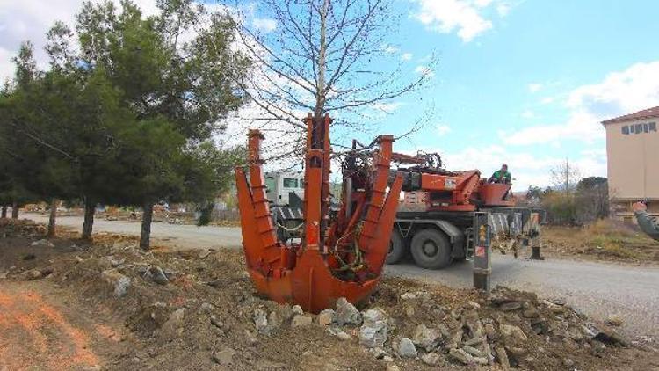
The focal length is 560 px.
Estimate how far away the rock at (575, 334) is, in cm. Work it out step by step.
Edge pixels: (564, 333), (586, 335)
True size ≈ 26.6 cm
Size in pixels = √((586 − 564)² + (335 − 333)²) = 22 px
Distance from the camera = focal length × true size / size in pixels = 560 × 26.6 / 22 = 677.1 cm
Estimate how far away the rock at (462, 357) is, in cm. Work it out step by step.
Edge pixels: (449, 350), (473, 361)
True size ≈ 25.8 cm
Size in pixels = √((473 − 449)² + (361 − 350)²) = 26 px
Distance from the camera = focal length × true size / size in pixels = 560 × 25.8 / 26 = 555.7 cm
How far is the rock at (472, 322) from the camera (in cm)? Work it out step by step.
Edge pixels: (468, 310), (478, 337)
True size ≈ 31.8 cm
Size in pixels = √((478 − 468)² + (337 − 310)²) = 29 px
Distance from the camera = focal length × true size / size in pixels = 560 × 31.8 / 29 = 614.1 cm
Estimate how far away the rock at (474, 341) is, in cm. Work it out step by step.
Edge pixels: (465, 345), (485, 337)
True size ≈ 22.7 cm
Size in pixels = √((485 − 465)² + (345 − 337)²) = 22 px
Distance from the camera = focal length × true size / size in pixels = 560 × 22.7 / 22 = 577.8 cm
